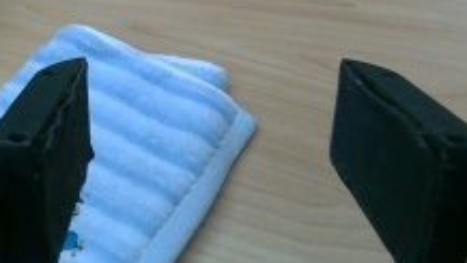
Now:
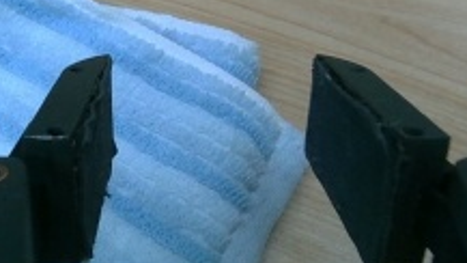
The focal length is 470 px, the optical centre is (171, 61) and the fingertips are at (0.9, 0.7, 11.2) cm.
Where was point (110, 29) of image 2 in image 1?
[141, 62]
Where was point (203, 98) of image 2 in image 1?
[194, 94]
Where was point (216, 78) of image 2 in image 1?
[200, 85]
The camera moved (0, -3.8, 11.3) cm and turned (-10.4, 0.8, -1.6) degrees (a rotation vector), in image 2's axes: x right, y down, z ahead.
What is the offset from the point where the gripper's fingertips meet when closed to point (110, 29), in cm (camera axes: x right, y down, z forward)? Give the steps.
In image 1: (141, 62)
Lens distortion: small
With the camera's turn undone = (141, 62) rotated by (10.4, -0.8, 1.6) degrees = (135, -25)
Parallax in y = -25 - 29 = -54 px
Pixels from centre = -25 - 61 = -86 px
Depth = (focal length × move down - pixels from centre × move ahead) / parallax = (470 × (-3.8) - (-86) × 11.3) / (-54) = (-1786 - (-971.8)) / (-54) = -814.2 / (-54) = 15.1 cm
Right of the camera = (x - centre x) × depth / focal length = (110 - 171) × 15.1 / 470 = -2.0 cm
Down from the camera = (y - centre y) × depth / focal length = (29 - 61) × 15.1 / 470 = -1.0 cm
From the fingertips = (right, down, depth) - fingertips = (-2.0, -1.0, 15.1) - (0.9, 0.7, 11.2) = (-2.9, -1.7, 3.9) cm
If I closed now, would that point be between the fingertips? no
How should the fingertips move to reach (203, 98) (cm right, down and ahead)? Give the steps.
In image 1: (194, 94)
Lens distortion: small
With the camera's turn undone = (194, 94) rotated by (10.4, -0.8, 1.6) degrees = (188, 9)
Parallax in y = 9 - 98 = -89 px
Pixels from centre = 9 - 61 = -52 px
Depth = (focal length × move down - pixels from centre × move ahead) / parallax = (470 × (-3.8) - (-52) × 11.3) / (-89) = (-1786 - (-587.6)) / (-89) = -1198.4 / (-89) = 13.5 cm
Right of the camera = (x - centre x) × depth / focal length = (203 - 171) × 13.5 / 470 = 0.9 cm
Down from the camera = (y - centre y) × depth / focal length = (98 - 61) × 13.5 / 470 = 1.1 cm
From the fingertips = (right, down, depth) - fingertips = (0.9, 1.1, 13.5) - (0.9, 0.7, 11.2) = (0.0, 0.4, 2.3) cm
If I closed now, would that point be between the fingertips? no
